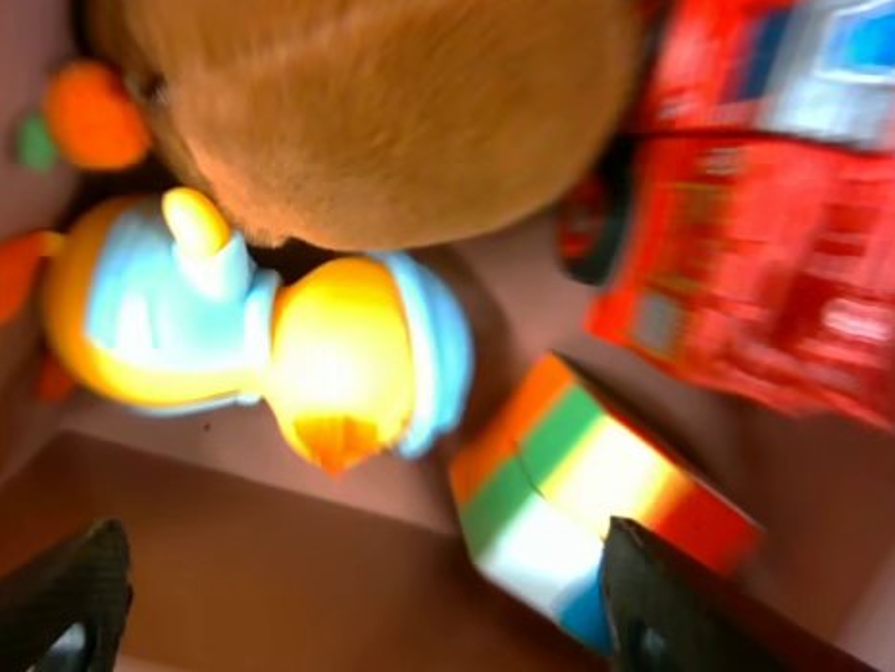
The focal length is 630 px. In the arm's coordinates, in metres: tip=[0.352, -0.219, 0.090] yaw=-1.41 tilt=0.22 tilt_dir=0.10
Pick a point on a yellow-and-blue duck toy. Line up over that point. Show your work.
Yellow-and-blue duck toy: pixel (185, 336)
Where the gripper would land: (362, 421)
Error right in the picture ≈ -0.039 m
Error up in the picture ≈ 0.021 m
Picture right, in the arm's axes = (cos(yaw), sin(yaw)) = (cos(-1.41), sin(-1.41)) = (0.160, -0.987)
Picture up, in the arm's axes = (-sin(yaw), cos(yaw)) = (0.987, 0.160)
Move = error right × picture right + error up × picture up = -0.039 × (0.160, -0.987) + 0.021 × (0.987, 0.160) = (0.014, 0.042) m
Goal = tip + move = (0.352, -0.219) + (0.014, 0.042) = (0.366, -0.177) m
Length of the move = √(0.014² + 0.042²) = 0.044 m
Lined up before the move (within 0.02 m)? 0.044 ≥ 0.02, so no
